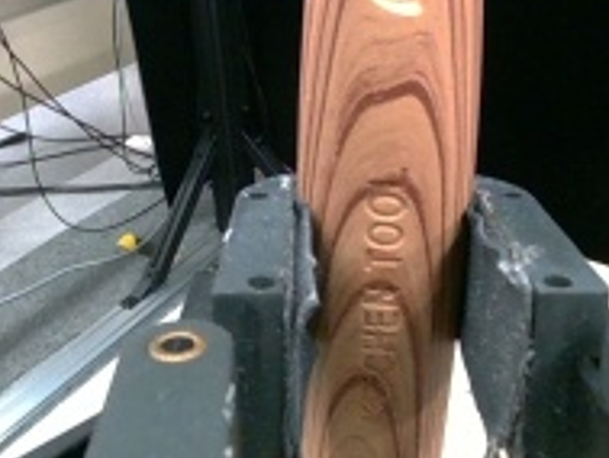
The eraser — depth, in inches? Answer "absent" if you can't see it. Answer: absent
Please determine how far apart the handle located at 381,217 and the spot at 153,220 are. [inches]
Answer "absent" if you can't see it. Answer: 61.9 in
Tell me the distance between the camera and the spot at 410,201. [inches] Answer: 3.6 in
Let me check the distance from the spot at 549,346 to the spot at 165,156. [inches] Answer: 56.6 in
